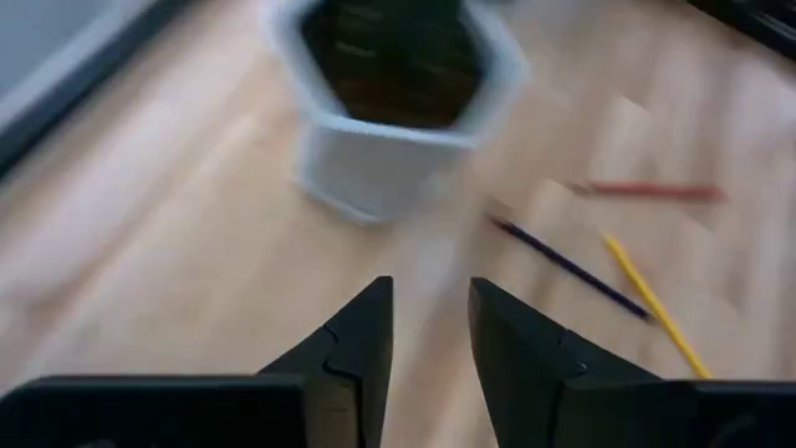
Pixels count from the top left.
Input: Suppose the picture were reflected as in a mirror. Where would the yellow stick located at (615, 247) sit relative to the gripper, left or right?
A) right
B) left
Output: B
Input: Which edge of the photo, right or left, is the yellow stick located at (615, 247) farther from?
A) left
B) right
Output: A
